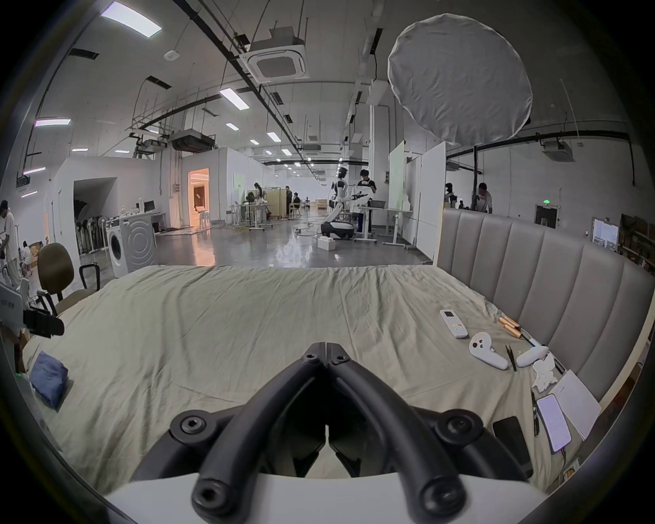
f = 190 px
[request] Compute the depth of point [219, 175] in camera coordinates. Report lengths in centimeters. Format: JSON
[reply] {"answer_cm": 597.6}
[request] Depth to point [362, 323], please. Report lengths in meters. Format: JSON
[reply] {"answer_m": 0.557}
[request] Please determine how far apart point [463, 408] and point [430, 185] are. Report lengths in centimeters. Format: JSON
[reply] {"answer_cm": 312.4}
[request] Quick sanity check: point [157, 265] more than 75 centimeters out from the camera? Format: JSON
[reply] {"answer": true}
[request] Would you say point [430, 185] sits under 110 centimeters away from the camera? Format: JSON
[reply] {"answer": false}
